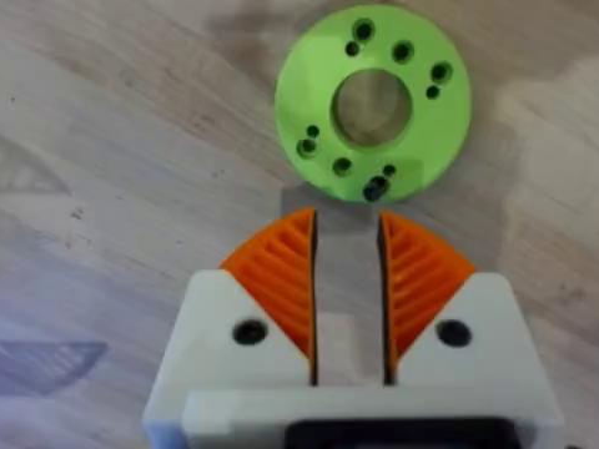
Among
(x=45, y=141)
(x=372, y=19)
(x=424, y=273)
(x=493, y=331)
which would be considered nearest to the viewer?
(x=493, y=331)

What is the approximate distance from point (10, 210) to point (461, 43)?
0.860 ft

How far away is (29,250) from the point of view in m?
0.283

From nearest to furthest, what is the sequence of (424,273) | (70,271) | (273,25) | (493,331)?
(493,331)
(424,273)
(273,25)
(70,271)

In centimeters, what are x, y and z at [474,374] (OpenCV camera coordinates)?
(4.2, 3.6, 10.8)

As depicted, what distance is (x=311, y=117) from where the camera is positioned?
0.705 ft

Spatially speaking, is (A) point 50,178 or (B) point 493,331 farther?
(A) point 50,178

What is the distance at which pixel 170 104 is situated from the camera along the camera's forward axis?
24.2 cm

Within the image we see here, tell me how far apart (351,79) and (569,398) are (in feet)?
0.767

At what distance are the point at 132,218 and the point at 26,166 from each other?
6.3cm

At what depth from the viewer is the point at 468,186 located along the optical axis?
0.773ft

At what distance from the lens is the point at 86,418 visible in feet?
1.059

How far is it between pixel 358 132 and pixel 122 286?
0.167 m

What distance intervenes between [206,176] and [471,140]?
141 millimetres

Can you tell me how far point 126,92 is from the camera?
0.798ft

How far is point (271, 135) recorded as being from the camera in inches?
9.46

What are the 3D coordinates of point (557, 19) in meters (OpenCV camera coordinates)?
(0.122, -0.097, 0.203)

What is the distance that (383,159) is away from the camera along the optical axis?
216mm

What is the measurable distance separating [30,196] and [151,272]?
3.08 inches

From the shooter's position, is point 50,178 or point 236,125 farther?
point 50,178

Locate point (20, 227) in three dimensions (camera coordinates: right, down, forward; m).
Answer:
(-0.160, 0.002, 0.279)

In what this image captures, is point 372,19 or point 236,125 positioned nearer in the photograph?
point 372,19

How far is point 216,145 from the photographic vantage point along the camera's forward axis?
246 millimetres
